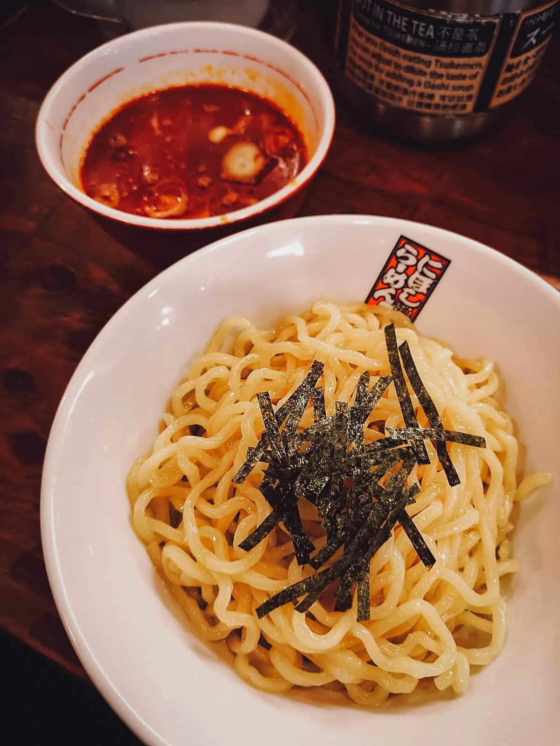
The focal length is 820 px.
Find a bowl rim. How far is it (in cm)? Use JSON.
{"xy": [185, 222], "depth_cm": 34.4}
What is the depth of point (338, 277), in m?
0.359
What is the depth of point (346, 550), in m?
0.297
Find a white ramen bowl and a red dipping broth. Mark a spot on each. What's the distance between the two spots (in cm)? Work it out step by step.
White ramen bowl: pixel (181, 69), depth ≈ 41.1 cm
Red dipping broth: pixel (192, 154), depth ≈ 39.4 cm
Gap in the image plane ≈ 4.8 cm
Depth gap = 41.1 - 39.4 = 1.7 cm
Total distance = sqrt(gap in the image plane^2 + depth gap^2) = sqrt(4.8^2 + 1.7^2) = 5.1 cm
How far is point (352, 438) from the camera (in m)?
0.309
